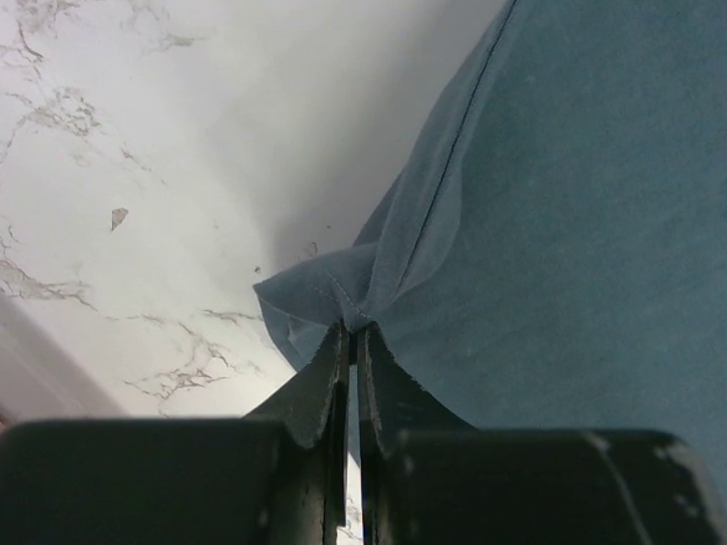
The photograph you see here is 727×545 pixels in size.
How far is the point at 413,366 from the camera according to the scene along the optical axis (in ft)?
0.689

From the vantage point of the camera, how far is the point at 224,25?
0.173 meters

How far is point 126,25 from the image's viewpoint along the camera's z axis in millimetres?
176

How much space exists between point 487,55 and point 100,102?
0.146 meters

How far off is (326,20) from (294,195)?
0.064 m

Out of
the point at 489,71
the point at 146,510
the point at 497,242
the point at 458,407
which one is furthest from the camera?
the point at 458,407

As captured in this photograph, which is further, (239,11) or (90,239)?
(90,239)

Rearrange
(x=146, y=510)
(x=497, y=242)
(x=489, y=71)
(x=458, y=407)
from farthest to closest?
(x=458, y=407) → (x=497, y=242) → (x=489, y=71) → (x=146, y=510)

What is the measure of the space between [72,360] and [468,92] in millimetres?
213

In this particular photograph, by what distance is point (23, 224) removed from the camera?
20.8 cm

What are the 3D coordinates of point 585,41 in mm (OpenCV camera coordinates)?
(74, -77, 161)

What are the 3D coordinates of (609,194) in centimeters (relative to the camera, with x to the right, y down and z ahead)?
(9.1, -2.9, 18.0)

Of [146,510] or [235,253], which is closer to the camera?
[146,510]

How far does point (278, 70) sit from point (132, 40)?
5.6cm

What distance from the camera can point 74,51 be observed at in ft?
0.593

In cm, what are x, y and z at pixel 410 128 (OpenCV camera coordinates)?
(1.7, -5.3, 18.1)

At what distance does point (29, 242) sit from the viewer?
21.0 centimetres

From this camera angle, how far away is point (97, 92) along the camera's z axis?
0.608 feet

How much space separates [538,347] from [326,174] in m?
0.112

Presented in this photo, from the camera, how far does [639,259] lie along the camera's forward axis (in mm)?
188

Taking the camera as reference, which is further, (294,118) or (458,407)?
(458,407)

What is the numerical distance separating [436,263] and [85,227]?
148mm

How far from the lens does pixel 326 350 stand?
0.381 ft
